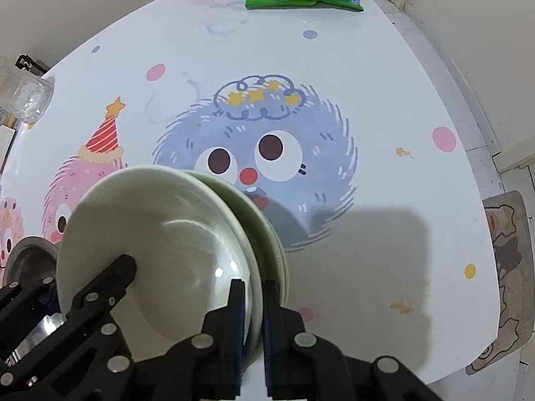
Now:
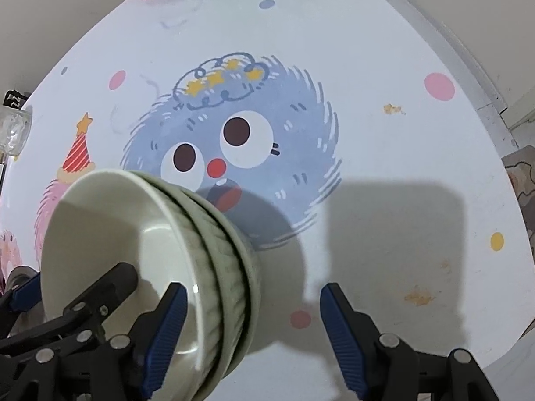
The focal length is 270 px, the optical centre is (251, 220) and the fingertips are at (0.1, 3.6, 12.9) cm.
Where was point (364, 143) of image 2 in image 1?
[376, 176]
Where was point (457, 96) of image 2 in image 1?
[457, 149]
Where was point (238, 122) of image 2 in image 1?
[273, 139]
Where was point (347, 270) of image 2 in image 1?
[350, 277]
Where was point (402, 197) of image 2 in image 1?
[400, 225]
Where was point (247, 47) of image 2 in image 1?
[288, 72]
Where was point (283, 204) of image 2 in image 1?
[303, 216]
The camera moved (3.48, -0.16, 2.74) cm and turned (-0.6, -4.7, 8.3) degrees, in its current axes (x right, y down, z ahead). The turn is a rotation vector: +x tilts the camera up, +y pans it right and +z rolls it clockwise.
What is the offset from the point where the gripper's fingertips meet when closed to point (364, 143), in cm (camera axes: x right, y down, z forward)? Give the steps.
Match in image 1: (376, 176)
Lens distortion: too large to triangulate
Depth ~ 15.7 cm
Right of the camera ~ 7.2 cm
Down from the camera ~ -4.9 cm
Offset = (right, down, depth) - fingertips = (7.2, -4.9, 15.7) - (0.1, 3.6, 12.9) = (7.1, -8.5, 2.8) cm
Between the fingers? no
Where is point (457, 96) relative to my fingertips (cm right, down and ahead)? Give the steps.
Match in image 1: (457, 149)
Lens distortion: large, but it mostly cancels out here
Without the rotation = (457, 149) rotated by (0.6, 4.7, -8.3) degrees = (481, 108)
Parallax in x = 481 - 457 = 24 px
Pixels from centre = 481 - 251 = 230 px
Depth = (focal length * move right - pixels from centre * move ahead) / parallax = (270 * 3.48 - 230 * 2.74) / 24 = (939.6 - 630.2) / 24 = 309.4 / 24 = 12.9 cm
Right of the camera ~ 14.1 cm
Down from the camera ~ -8.4 cm
Offset = (right, down, depth) - fingertips = (14.1, -8.4, 12.9) - (0.1, 3.6, 12.9) = (14.0, -12.0, 0.0) cm
Between the fingers? no
